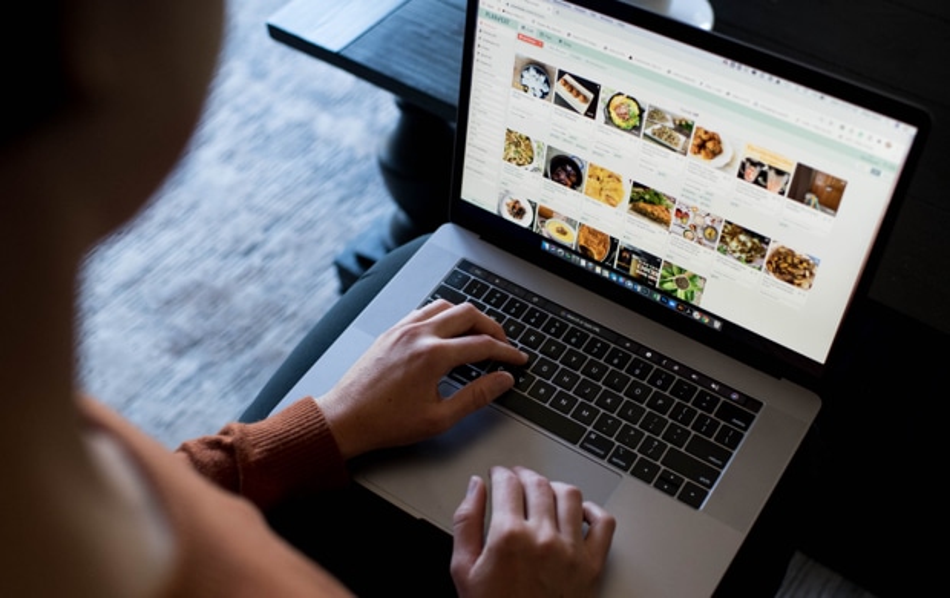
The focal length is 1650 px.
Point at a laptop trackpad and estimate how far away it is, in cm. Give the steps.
Position in the image: (474, 456)
Endpoints: (357, 474), (618, 474)
Apparent span = 618 - 357 = 261 px
Physical span ≈ 19.6 cm
Distance from the camera = focal length × physical span / apparent span = 1650 × 19.6 / 261 = 123.9 cm
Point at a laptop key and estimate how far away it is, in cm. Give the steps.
Position in the image: (543, 416)
Endpoints: (501, 396), (583, 436)
Apparent span = √((583 - 501)² + (436 - 396)²) = 91 px
Physical span ≈ 6.9 cm
Distance from the camera = focal length × physical span / apparent span = 1650 × 6.9 / 91 = 125.1 cm
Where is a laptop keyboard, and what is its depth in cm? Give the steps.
Position in the image: (607, 391)
Endpoints: (438, 287), (727, 462)
Apparent span = √((727 - 438)² + (462 - 287)²) = 338 px
Physical span ≈ 25.9 cm
Distance from the camera = focal length × physical span / apparent span = 1650 × 25.9 / 338 = 126.4 cm
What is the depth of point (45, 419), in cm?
66.2
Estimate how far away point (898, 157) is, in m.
1.121
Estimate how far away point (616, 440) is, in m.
1.248
